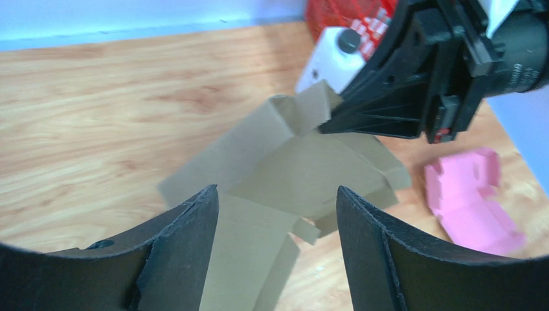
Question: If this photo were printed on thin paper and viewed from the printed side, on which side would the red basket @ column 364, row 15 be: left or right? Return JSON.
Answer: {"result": "right"}

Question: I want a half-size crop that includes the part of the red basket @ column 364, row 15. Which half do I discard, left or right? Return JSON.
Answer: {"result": "left"}

